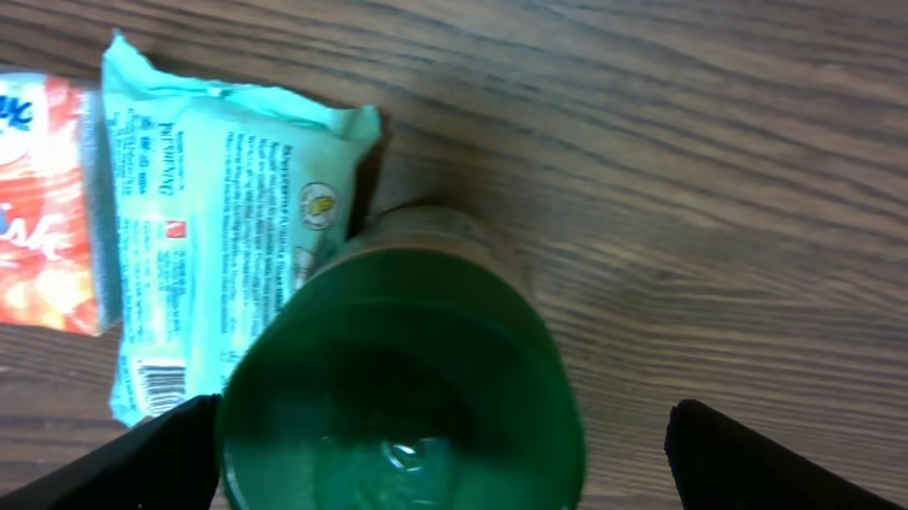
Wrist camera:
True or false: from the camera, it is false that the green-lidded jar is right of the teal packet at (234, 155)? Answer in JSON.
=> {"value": "false"}
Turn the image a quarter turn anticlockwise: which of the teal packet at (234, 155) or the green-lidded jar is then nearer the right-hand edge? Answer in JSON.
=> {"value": "the green-lidded jar"}
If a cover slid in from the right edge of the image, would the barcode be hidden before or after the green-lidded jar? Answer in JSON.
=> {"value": "after"}
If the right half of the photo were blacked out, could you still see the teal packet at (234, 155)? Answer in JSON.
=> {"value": "yes"}
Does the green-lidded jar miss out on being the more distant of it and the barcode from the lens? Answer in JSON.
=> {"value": "yes"}
